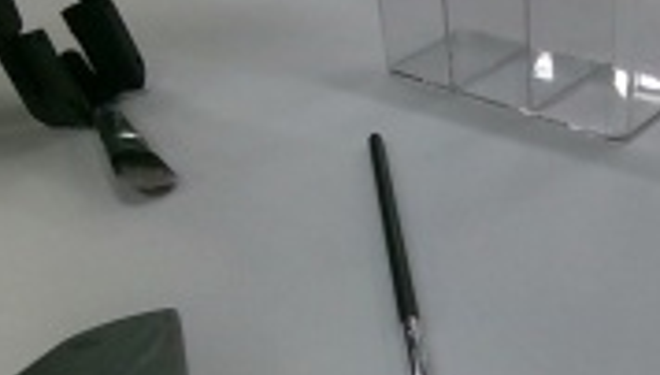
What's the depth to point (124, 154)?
About 32.5 centimetres from the camera.
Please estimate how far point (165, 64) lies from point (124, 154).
Around 10.4 centimetres.
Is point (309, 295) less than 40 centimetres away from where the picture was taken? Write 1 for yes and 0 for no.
1
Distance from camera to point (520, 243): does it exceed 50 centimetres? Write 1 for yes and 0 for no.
0
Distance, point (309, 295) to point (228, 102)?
The distance is about 14.9 centimetres.
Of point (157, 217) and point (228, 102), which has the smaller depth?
Point (157, 217).
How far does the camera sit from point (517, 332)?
Close to 21.4 centimetres.
